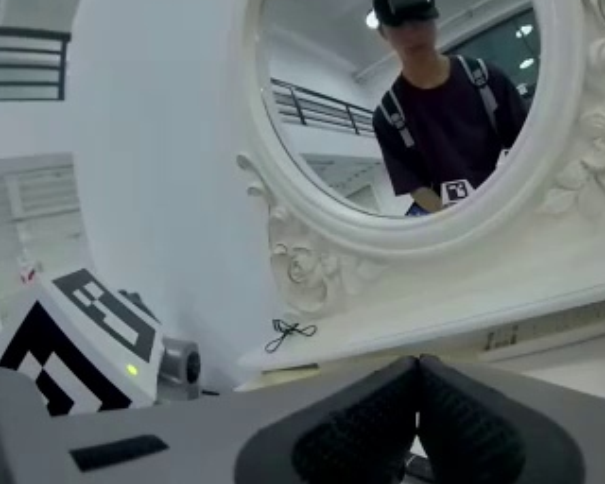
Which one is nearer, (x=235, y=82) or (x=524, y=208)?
(x=524, y=208)

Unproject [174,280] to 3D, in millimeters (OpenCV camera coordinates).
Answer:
(-421, 126, 987)

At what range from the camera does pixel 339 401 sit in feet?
0.256

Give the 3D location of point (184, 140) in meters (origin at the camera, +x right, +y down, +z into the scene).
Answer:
(-0.314, -0.248, 0.747)

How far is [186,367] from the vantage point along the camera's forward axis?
158 millimetres

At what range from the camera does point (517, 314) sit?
0.188 metres

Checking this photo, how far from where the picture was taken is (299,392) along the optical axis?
0.085 metres

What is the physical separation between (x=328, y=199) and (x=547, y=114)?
1.068 ft

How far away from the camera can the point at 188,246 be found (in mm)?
859

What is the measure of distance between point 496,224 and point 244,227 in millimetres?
510

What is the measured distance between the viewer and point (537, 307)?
174mm

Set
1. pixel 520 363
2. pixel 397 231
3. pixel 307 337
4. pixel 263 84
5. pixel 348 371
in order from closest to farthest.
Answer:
pixel 348 371, pixel 520 363, pixel 397 231, pixel 307 337, pixel 263 84

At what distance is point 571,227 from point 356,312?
333 millimetres

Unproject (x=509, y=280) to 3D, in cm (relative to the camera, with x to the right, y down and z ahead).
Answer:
(22.5, 4.9, 26.0)

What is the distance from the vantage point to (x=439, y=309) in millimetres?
287

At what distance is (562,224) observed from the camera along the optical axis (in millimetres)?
224

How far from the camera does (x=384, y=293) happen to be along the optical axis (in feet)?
1.354

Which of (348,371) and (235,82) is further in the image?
(235,82)

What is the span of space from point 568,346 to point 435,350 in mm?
179

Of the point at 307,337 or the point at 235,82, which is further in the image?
the point at 235,82

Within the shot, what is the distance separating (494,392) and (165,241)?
1022 millimetres

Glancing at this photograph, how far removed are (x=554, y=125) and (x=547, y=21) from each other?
132 mm

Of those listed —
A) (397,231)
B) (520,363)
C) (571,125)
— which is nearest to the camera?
(571,125)
